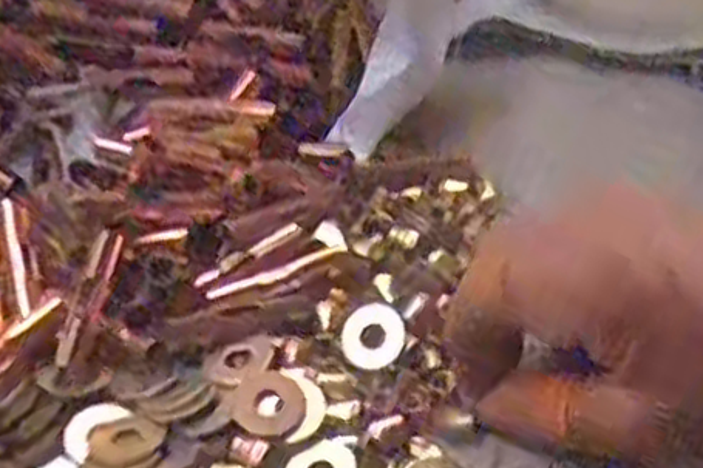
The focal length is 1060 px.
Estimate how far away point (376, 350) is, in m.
0.33
